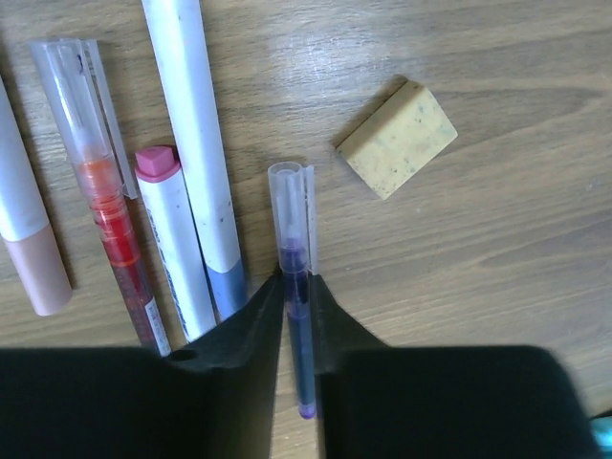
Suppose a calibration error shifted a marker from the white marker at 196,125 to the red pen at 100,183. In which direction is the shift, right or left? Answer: Left.
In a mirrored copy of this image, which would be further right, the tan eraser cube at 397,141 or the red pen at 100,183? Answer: The red pen.
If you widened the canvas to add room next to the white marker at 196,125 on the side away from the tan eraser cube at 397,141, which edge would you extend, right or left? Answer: Left.
